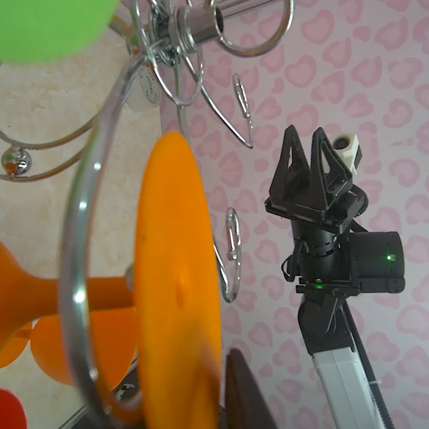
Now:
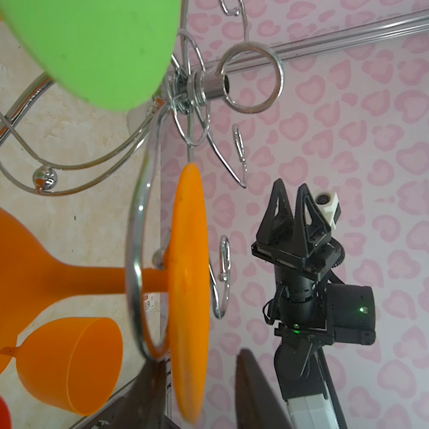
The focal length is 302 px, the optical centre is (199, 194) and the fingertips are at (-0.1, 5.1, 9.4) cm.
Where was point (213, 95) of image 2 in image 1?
[203, 36]
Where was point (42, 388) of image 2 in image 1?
[57, 370]
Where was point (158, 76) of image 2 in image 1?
[109, 2]
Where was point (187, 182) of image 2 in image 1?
[162, 157]
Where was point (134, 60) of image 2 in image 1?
out of view
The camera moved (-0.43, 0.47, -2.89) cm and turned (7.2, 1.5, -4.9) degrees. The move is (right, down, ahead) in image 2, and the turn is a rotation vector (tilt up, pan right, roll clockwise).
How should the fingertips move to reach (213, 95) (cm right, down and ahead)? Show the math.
Same point in image 1: (203, 36)
Lens distortion: small, but non-square pixels can throw off triangulation
Estimated depth ≈ 15.7 cm
Right of the camera ≈ 0.7 cm
Down from the camera ≈ -4.8 cm
From the fingertips = (right, down, depth) - fingertips = (0.7, -4.8, 15.7) - (-0.1, 5.1, 9.4) = (0.8, -9.9, 6.3) cm
Between the fingers? no
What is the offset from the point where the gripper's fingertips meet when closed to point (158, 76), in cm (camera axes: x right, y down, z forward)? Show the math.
Same point in image 1: (109, 2)
Lens distortion: small
Without the rotation = (109, 2) rotated by (-7.2, -1.5, 4.9) degrees = (121, 44)
Shift in x = 121 - 158 = -37 px
Pixels from centre = 121 - 199 = -78 px
Depth = (focal length · move right - pixels from centre · move ahead) / shift = (302 · (-0.43) - (-78) · (-2.89)) / (-37) = (-129.86 - 225.42) / (-37) = -355.28 / (-37) = 9.6 cm
Right of the camera ≈ -1.3 cm
Down from the camera ≈ -3.5 cm
From the fingertips = (right, down, depth) - fingertips = (-1.3, -3.5, 9.6) - (-0.1, 5.1, 9.4) = (-1.2, -8.6, 0.2) cm
Between the fingers? no
